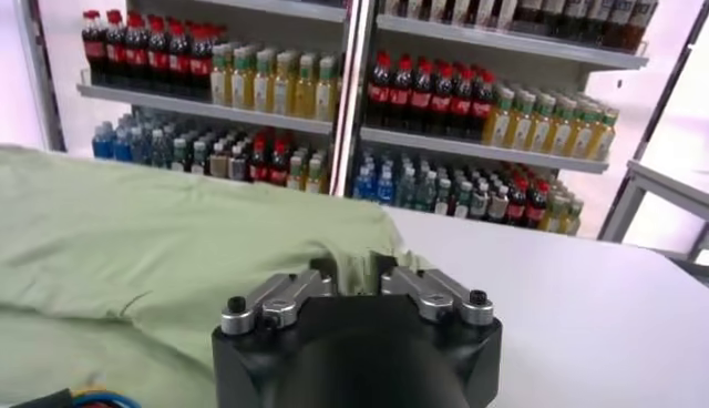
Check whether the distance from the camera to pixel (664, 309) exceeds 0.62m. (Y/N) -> N
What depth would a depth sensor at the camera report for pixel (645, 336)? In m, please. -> 0.33
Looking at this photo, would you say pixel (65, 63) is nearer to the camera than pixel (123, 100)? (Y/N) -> N
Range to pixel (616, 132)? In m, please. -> 1.37
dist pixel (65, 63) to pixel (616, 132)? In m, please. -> 2.56
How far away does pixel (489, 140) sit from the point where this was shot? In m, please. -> 1.29
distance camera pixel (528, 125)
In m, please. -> 1.26
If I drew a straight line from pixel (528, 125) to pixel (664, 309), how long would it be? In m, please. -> 1.00
